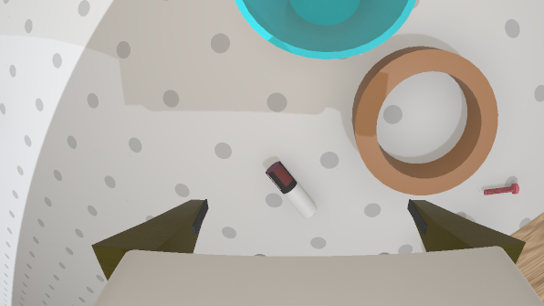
<question>Does the end effector need a leftward or rightward shift to align with point (x=392, y=223)?</question>
<answer>Right</answer>
<question>Does the end effector need a leftward or rightward shift to align with the roll of tape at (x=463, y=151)?</question>
<answer>Right</answer>
<question>Does the end effector need a leftward or rightward shift to align with the bolt?</question>
<answer>Right</answer>
<question>Does the end effector need a leftward or rightward shift to align with point (x=362, y=78)?</question>
<answer>Right</answer>
<question>Does the end effector need a leftward or rightward shift to align with the cup?</question>
<answer>Right</answer>
<question>Does the end effector need a leftward or rightward shift to align with point (x=185, y=12)?</question>
<answer>Left</answer>
<question>Estimate how much forward motion is left before the fingertips draw even with the bolt.</question>
<answer>Approximately 6.5 cm</answer>
<question>What is the distance that the fingertips are from the battery?</question>
<answer>Approximately 8.5 cm</answer>
